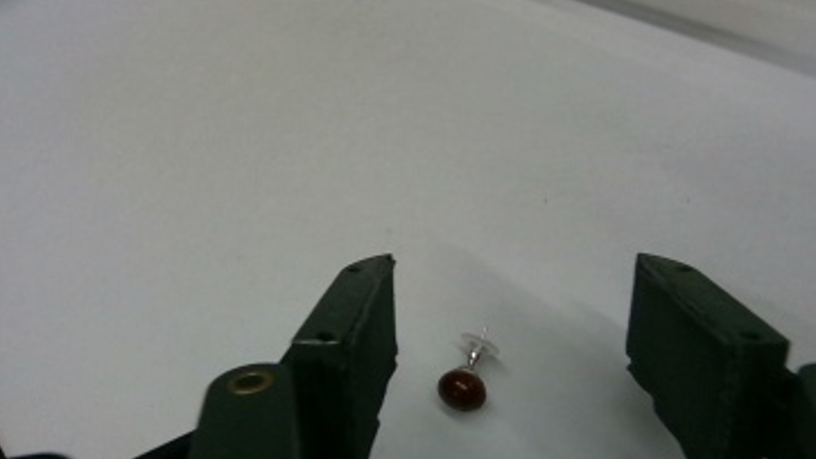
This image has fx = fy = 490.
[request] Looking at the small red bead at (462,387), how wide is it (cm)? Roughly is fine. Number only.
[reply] 1
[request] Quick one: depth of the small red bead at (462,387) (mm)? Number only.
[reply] 115
